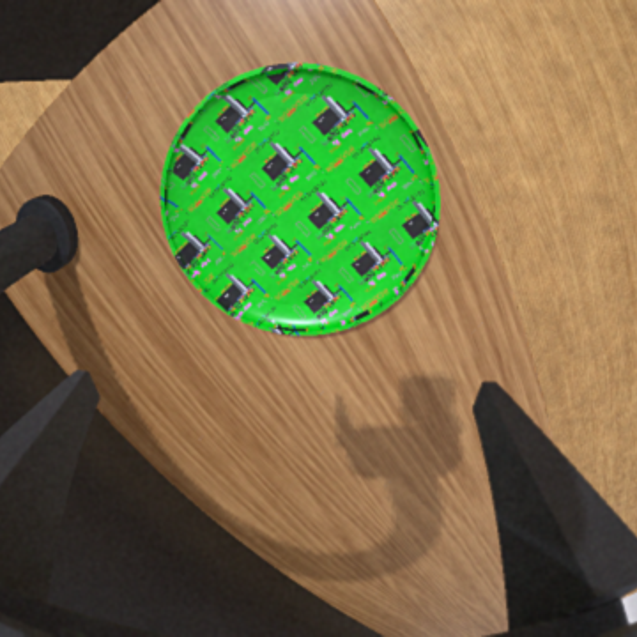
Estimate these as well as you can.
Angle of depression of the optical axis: 61°
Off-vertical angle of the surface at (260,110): 89°
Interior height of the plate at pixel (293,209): 1.5 cm
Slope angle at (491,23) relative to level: 0°
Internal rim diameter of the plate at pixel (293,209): 24.6 cm
